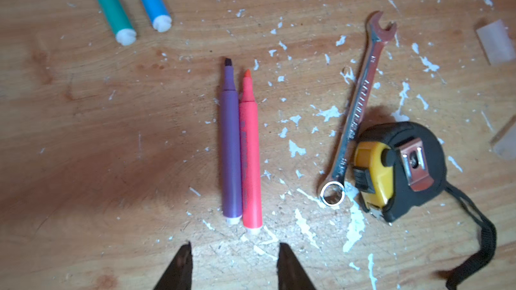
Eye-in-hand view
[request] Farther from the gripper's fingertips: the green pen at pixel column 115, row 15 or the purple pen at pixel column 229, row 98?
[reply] green pen
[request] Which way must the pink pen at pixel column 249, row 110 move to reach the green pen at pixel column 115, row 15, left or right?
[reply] left
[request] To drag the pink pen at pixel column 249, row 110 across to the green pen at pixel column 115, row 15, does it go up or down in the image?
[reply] up
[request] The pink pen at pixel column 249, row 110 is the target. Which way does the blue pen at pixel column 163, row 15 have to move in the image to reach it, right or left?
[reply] right
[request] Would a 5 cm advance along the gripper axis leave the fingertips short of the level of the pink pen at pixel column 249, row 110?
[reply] yes
